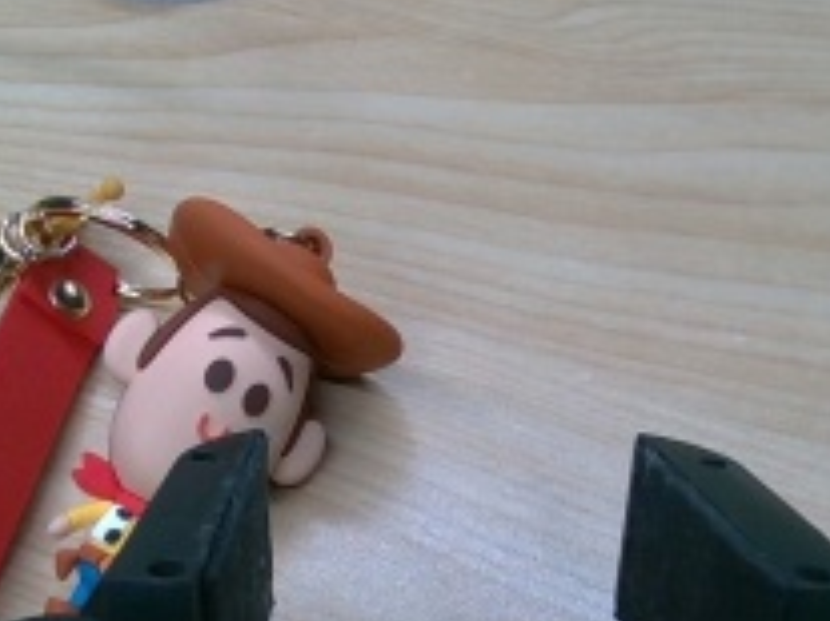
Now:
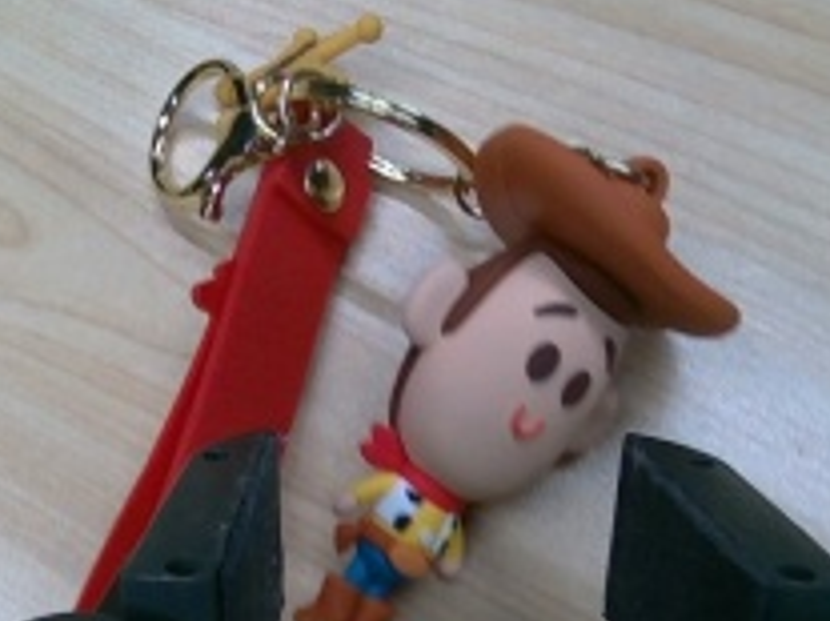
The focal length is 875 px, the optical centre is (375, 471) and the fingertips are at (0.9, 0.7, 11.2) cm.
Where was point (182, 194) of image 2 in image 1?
out of view
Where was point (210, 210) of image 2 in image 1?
out of view
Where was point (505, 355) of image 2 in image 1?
[187, 374]
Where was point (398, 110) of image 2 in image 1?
[116, 215]
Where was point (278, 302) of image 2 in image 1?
[24, 385]
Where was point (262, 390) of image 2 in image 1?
[6, 462]
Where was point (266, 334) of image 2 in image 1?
[12, 412]
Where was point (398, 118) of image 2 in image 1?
[115, 221]
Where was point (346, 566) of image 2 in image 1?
[69, 590]
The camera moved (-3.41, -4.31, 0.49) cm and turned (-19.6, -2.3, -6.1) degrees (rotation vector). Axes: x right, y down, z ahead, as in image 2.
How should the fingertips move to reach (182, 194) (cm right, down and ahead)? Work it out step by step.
In image 1: out of view, so can't triangulate
Depth by eye ≈ 13.7 cm
Right of the camera = (x − centre x) × depth / focal length = (182 − 375) × 13.7 / 875 = -3.0 cm
Down from the camera = (y − centre y) × depth / focal length = (194 − 471) × 13.7 / 875 = -4.3 cm
From the fingertips = (right, down, depth) − fingertips = (-3.0, -4.3, 13.7) − (0.9, 0.7, 11.2) = (-3.9, -5.0, 2.5) cm
Would closing now pinch that exact spot? no
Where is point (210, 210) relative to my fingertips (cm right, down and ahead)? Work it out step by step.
In image 1: out of view, so can't triangulate
Depth by eye ≈ 13.3 cm
Right of the camera = (x − centre x) × depth / focal length = (210 − 375) × 13.3 / 875 = -2.5 cm
Down from the camera = (y − centre y) × depth / focal length = (210 − 471) × 13.3 / 875 = -4.0 cm
From the fingertips = (right, down, depth) − fingertips = (-2.5, -4.0, 13.3) − (0.9, 0.7, 11.2) = (-3.4, -4.7, 2.1) cm
Would closing now pinch that exact spot? no
